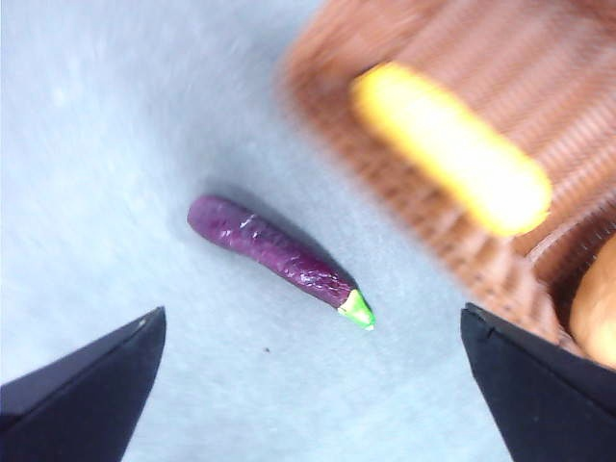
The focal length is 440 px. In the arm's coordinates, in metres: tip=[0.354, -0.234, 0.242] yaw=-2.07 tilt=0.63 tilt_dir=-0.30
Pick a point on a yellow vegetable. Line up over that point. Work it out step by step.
Yellow vegetable: at (453, 148)
Going straight down, the gripper lands at: (357, 337)
Error right in the picture ≈ 0.069 m
Error up in the picture ≈ 0.110 m
Picture right, in the arm's axes = (cos(yaw), sin(yaw)) = (cos(-2.07), sin(-2.07)) = (-0.479, -0.878)
Picture up, in the arm's axes = (-sin(yaw), cos(yaw)) = (0.878, -0.479)
Move = error right * picture right + error up * picture up = 0.069 * (-0.479, -0.878) + 0.110 * (0.878, -0.479) = (0.064, -0.113) m
New position = tip + move = (0.354, -0.234) + (0.064, -0.113) = (0.418, -0.347) m
Distance to move = sqrt(0.064^2 + (-0.113)^2) = 0.130 m
Lined up to begin with (within 0.02 m)? 0.130 >= 0.02, so no
